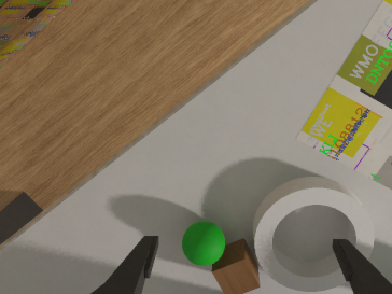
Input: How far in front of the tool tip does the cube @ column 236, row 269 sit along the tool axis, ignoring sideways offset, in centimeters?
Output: about 14.1 centimeters
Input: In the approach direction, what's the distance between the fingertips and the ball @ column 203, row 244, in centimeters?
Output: about 13.8 centimeters
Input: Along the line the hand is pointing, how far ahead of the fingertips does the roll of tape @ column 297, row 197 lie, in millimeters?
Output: about 152 millimeters
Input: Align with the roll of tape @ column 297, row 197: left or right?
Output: right
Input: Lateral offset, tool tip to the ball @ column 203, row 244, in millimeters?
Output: left: 30 millimeters
